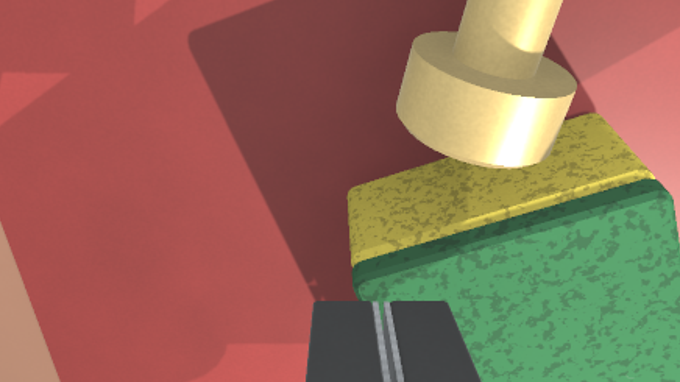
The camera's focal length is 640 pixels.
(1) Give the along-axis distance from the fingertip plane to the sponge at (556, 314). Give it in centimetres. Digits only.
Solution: 1.9
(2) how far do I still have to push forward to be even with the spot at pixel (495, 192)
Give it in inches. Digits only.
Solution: 1.2
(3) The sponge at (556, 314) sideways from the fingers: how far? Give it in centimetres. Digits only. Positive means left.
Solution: -3.6
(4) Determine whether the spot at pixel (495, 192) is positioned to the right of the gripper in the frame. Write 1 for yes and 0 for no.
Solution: 1
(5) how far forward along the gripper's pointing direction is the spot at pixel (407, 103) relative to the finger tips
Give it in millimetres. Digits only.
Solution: 28
